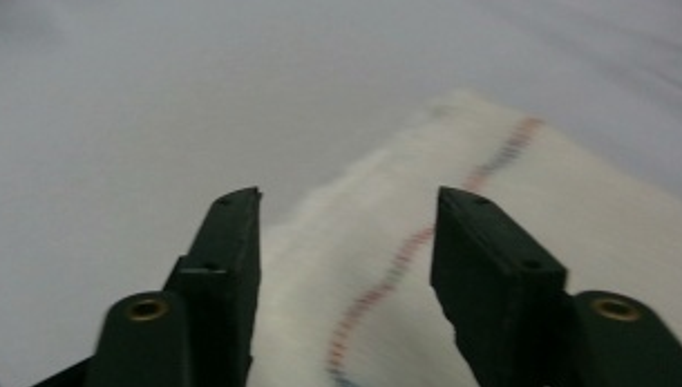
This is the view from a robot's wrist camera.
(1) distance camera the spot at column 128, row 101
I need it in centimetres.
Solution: 22.2
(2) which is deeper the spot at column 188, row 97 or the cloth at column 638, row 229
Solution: spot at column 188, row 97
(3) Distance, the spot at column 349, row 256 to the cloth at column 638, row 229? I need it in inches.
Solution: 3.8
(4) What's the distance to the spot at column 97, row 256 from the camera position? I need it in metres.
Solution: 0.174
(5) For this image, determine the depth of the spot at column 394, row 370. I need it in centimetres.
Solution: 14.6
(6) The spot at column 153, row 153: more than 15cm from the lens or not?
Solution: yes
